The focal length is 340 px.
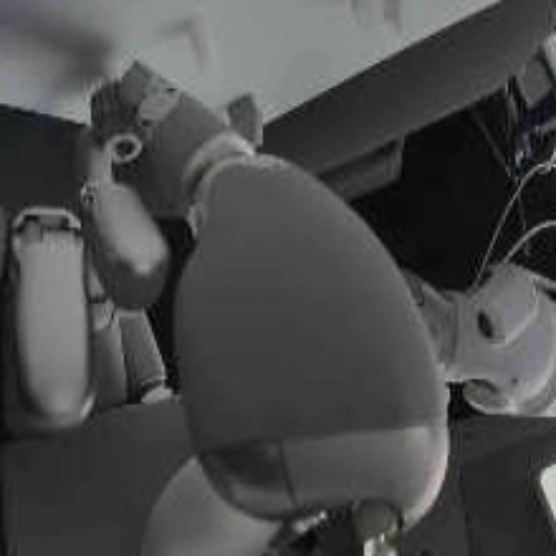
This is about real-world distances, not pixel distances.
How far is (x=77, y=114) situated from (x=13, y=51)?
5.7cm

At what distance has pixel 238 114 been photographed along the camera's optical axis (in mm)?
201

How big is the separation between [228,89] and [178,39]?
6.5cm

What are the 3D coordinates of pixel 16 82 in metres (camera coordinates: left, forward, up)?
(0.099, 0.095, 0.060)

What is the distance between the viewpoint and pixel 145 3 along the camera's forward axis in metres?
0.093

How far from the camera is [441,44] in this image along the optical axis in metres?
0.246

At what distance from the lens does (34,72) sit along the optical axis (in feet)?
0.313

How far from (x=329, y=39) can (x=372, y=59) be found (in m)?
0.065

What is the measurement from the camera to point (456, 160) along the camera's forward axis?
2769 mm

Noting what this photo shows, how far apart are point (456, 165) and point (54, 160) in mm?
3178

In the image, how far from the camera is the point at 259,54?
15.9cm

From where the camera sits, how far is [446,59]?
11.35 inches

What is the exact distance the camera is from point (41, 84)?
0.344 ft

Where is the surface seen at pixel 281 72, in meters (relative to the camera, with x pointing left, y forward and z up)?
(-0.006, 0.189, 0.096)

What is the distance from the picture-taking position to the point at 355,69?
0.747ft

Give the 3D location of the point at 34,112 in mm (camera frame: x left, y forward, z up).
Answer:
(112, 123, 61)
